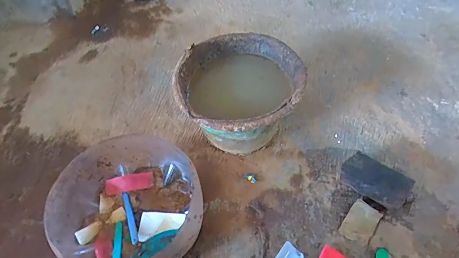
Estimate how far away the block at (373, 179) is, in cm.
62.1
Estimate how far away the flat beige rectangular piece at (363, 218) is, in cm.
59.7
